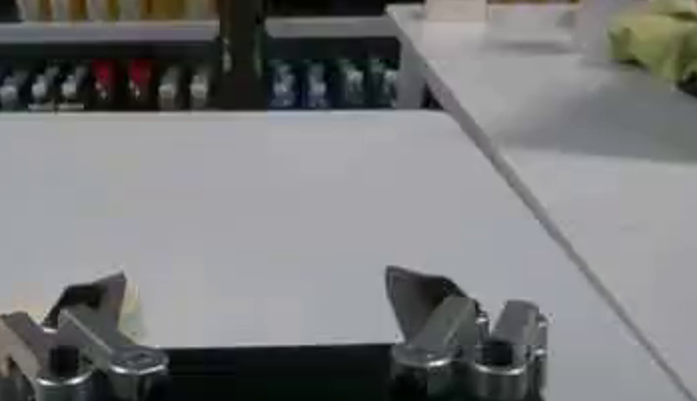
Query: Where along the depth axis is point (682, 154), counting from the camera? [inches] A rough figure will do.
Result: Around 26in.
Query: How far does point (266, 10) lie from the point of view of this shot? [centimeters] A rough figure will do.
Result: About 134cm from the camera.
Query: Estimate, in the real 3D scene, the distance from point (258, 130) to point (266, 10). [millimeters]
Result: Around 784mm.
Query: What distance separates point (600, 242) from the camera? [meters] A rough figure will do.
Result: 0.49m, roughly.
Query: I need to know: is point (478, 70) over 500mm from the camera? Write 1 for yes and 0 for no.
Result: 1
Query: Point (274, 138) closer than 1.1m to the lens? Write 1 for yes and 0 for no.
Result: 1
